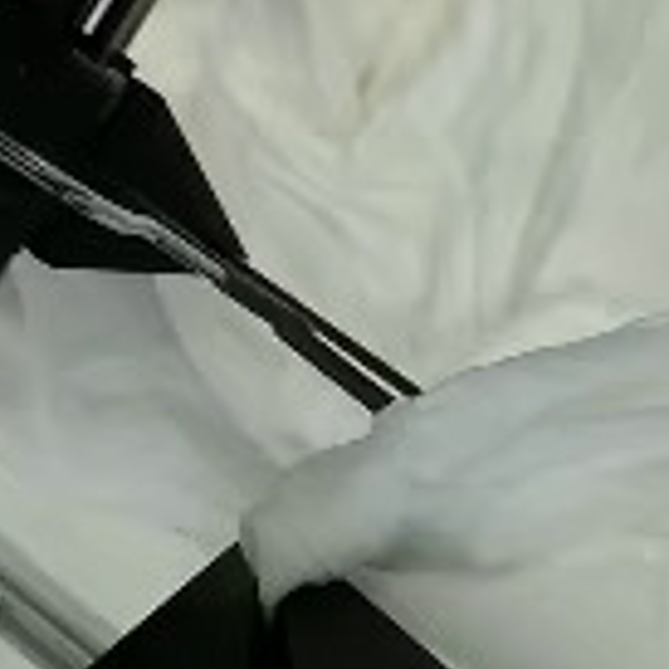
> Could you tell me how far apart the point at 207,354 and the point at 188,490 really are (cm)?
~7.0 cm
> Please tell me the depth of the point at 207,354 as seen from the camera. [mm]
Depth: 481 mm.
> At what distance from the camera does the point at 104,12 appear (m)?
It's roughly 0.273 m from the lens.
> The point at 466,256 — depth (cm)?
It's about 43.8 cm away.
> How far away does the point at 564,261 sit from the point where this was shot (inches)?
Roughly 16.6 in.
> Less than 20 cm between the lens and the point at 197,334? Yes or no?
No
